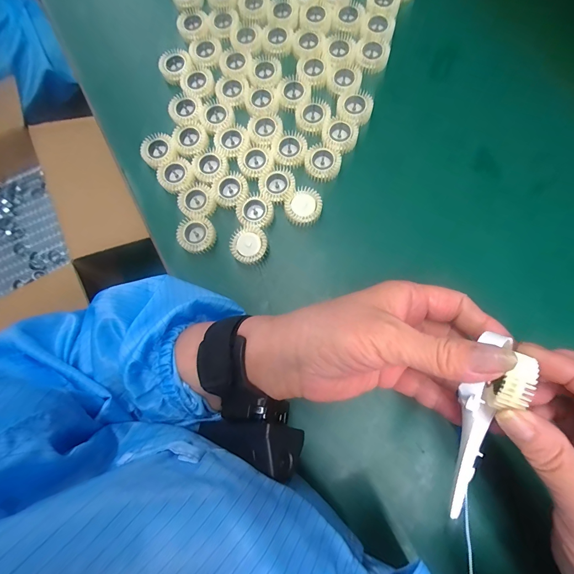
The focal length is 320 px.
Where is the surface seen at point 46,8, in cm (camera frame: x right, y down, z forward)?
(-29.8, -34.6, 40.2)

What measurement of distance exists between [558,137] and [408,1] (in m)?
0.199

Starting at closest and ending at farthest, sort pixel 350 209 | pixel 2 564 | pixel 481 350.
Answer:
1. pixel 2 564
2. pixel 481 350
3. pixel 350 209

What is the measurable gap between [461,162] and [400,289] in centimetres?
17.0

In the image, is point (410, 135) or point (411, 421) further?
point (410, 135)

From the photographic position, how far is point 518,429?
16.1cm

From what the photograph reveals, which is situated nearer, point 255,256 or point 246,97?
point 255,256

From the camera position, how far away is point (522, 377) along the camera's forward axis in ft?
0.545

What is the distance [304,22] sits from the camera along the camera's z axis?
0.326m

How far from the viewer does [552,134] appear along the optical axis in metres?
0.297

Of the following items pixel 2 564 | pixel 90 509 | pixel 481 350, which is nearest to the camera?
pixel 2 564

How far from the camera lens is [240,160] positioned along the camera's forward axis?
0.296m

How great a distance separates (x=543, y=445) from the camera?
158 millimetres

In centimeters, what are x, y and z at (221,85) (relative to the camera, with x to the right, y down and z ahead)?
(-6.4, -19.7, 31.8)

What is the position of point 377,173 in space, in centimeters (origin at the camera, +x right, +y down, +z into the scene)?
(8.0, -10.1, 28.9)

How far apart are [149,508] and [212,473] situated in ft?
0.104

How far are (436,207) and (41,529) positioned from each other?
0.309m

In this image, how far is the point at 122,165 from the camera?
1.044 feet

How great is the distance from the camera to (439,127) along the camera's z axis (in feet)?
0.986

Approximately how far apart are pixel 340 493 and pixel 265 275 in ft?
0.593

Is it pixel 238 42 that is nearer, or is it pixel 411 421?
pixel 411 421

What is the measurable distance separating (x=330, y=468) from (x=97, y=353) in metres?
0.189

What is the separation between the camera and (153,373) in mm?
213
